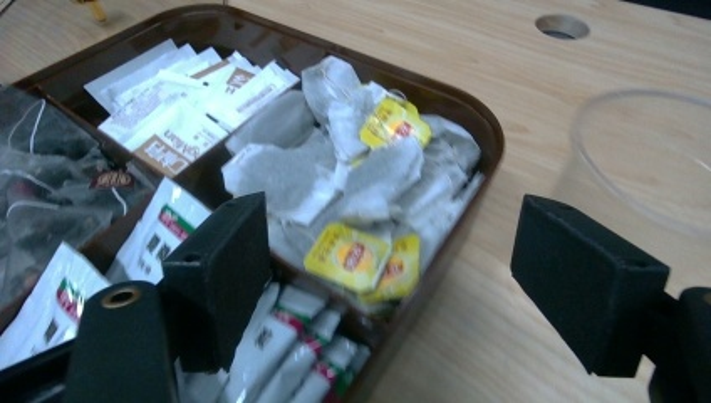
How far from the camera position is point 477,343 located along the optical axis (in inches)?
6.92

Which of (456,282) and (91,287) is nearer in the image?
(91,287)

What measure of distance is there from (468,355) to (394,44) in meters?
0.276

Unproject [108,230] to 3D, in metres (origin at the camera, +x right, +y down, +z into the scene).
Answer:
(-0.107, 0.013, 0.158)

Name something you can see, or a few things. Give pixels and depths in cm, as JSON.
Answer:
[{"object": "tea bags", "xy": [351, 180], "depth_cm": 17.8}, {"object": "tray", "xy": [477, 126], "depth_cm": 18.6}]

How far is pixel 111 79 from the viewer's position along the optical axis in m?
0.243

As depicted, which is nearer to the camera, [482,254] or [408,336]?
[408,336]

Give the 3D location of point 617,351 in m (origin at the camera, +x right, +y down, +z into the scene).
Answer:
(0.050, 0.028, 0.068)

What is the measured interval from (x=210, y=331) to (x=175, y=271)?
0.044ft

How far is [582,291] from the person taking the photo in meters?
0.074

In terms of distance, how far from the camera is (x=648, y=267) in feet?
0.209

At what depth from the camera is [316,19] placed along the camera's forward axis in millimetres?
373

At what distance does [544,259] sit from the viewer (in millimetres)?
86

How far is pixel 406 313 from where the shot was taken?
12.7cm

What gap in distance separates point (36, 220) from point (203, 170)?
74 millimetres

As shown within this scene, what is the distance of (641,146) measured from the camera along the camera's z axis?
252 mm

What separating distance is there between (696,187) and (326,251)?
0.242 m

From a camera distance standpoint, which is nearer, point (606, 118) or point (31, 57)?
point (606, 118)
